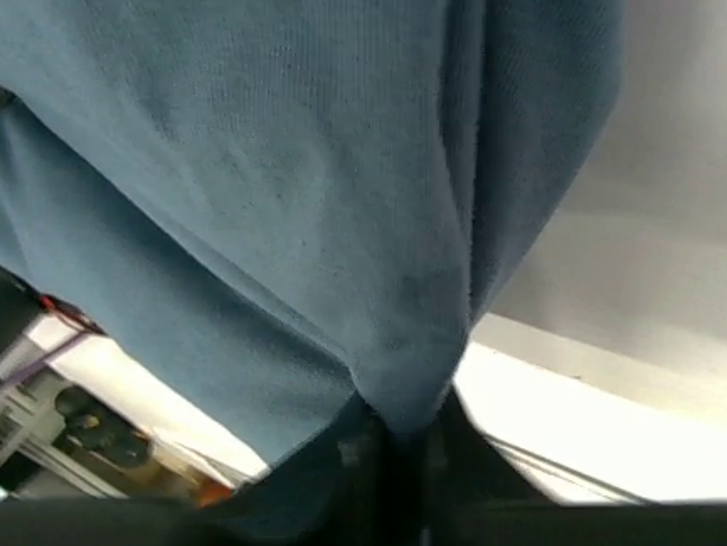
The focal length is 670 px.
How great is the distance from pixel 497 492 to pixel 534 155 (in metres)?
0.062

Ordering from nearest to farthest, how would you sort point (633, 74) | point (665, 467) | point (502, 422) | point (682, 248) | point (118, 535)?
point (118, 535) → point (633, 74) → point (682, 248) → point (665, 467) → point (502, 422)

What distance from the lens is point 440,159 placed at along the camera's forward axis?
105 mm

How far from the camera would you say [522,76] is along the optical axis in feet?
0.350

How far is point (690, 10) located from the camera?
0.330 ft

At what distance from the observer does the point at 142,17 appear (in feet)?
0.391

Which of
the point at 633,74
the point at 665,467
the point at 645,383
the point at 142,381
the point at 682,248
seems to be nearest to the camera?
the point at 633,74

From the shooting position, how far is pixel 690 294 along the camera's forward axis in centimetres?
15.0

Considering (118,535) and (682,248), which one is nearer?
(118,535)

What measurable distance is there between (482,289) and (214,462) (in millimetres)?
712

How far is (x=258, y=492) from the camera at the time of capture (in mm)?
80

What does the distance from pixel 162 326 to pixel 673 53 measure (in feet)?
0.449

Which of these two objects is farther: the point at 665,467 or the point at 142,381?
the point at 142,381

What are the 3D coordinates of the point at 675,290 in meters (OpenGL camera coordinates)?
(0.074, -0.004, -0.152)

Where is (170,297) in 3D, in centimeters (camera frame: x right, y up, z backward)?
(-4.9, -0.6, -17.6)

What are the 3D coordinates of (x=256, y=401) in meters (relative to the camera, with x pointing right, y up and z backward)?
(-0.026, -0.032, -0.168)

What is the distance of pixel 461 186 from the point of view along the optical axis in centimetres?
11.0

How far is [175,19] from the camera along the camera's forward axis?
11.6 cm

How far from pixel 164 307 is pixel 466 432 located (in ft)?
0.339

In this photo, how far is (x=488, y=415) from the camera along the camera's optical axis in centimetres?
26.8

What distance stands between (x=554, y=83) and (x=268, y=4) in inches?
1.84

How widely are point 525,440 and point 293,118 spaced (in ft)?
0.661

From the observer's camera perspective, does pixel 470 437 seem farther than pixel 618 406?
No
